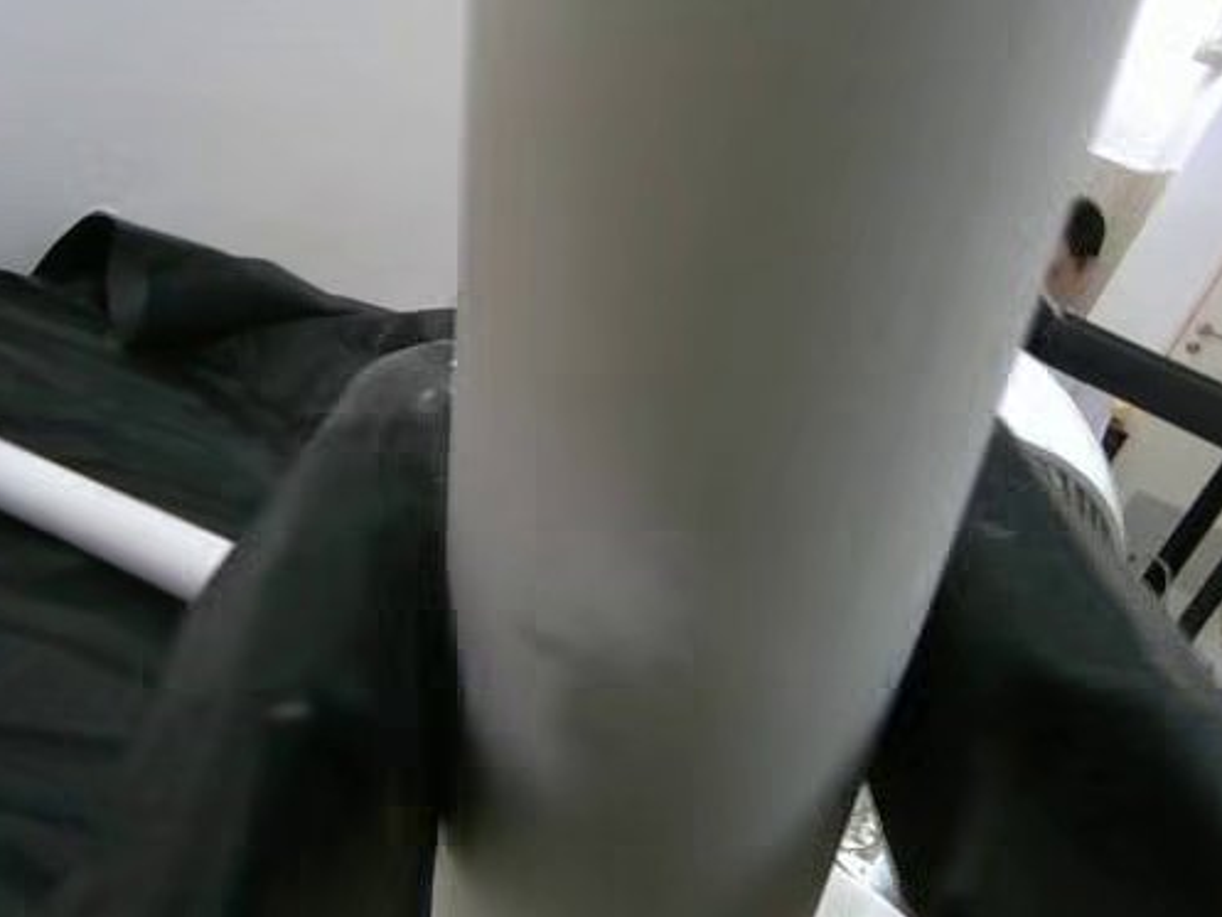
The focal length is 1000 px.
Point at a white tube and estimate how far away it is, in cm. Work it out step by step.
Position in the image: (119, 529)
Edge pixels: (7, 512), (32, 456)
Size in pixels = sqrt((32 - 7)^2 + (512 - 456)^2) = 61 px
True size ≈ 2.9 cm
Depth = focal length * true size / size in pixels = 1000 * 2.9 / 61 = 47.5 cm
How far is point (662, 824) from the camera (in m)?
0.06
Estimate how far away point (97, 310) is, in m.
0.68
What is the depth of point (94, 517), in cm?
46.2
